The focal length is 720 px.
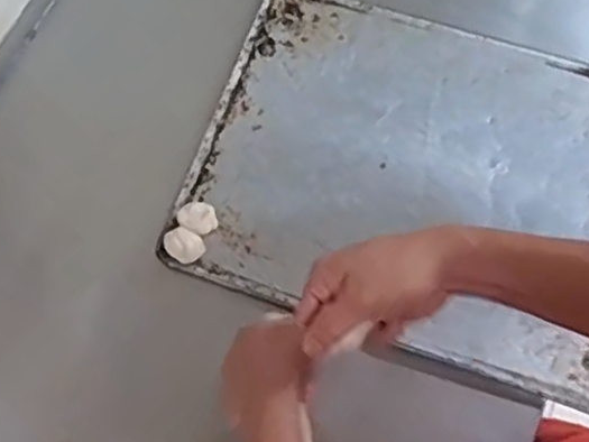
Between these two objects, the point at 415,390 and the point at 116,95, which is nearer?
the point at 415,390

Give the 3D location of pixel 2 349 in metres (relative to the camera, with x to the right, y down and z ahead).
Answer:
(-0.243, 0.106, 0.601)

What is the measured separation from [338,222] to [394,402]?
0.558 feet

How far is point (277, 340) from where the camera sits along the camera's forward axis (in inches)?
21.46

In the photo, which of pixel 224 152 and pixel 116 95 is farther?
pixel 116 95

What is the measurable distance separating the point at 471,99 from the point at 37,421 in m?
0.506

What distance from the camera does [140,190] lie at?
0.832 metres

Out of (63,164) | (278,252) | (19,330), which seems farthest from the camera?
(63,164)

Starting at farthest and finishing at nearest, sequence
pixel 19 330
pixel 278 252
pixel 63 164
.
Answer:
pixel 63 164, pixel 278 252, pixel 19 330

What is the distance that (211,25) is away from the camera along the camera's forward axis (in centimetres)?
84.7

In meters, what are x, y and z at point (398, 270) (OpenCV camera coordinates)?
(0.069, 0.033, 0.481)

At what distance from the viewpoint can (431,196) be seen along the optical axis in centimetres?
70.5

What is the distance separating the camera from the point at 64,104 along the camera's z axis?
779 millimetres

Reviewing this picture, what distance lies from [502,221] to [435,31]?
0.210 m

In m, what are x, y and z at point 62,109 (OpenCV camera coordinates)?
(-0.255, -0.122, 0.777)

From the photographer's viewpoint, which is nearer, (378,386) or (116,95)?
(378,386)

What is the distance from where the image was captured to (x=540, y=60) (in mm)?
733

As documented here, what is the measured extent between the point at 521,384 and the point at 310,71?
360mm

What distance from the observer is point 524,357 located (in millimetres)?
657

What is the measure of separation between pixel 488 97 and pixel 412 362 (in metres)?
0.279

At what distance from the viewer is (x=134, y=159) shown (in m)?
0.829

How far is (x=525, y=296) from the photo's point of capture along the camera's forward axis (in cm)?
48.0

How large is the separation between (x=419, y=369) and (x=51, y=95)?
18.69 inches
